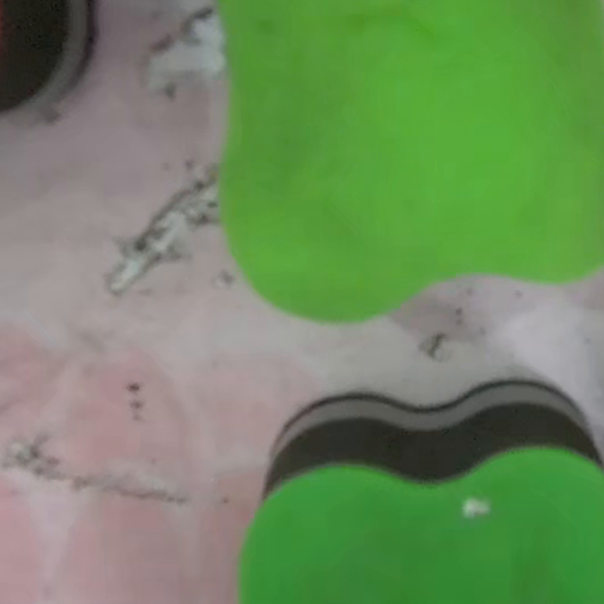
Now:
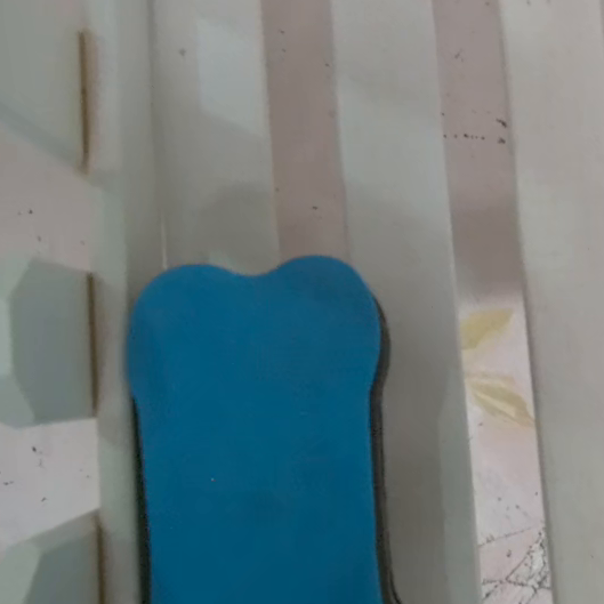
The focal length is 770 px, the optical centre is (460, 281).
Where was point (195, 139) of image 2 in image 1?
out of view
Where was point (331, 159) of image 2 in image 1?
out of view
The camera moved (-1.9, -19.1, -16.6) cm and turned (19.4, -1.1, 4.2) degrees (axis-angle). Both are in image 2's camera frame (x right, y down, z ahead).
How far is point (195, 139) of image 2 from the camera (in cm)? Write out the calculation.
Match in image 1: out of view, so can't triangulate
Estimated depth ≈ 13.7 cm
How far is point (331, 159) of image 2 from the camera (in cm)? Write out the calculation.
Match in image 1: out of view, so can't triangulate
Estimated depth ≈ 14.1 cm
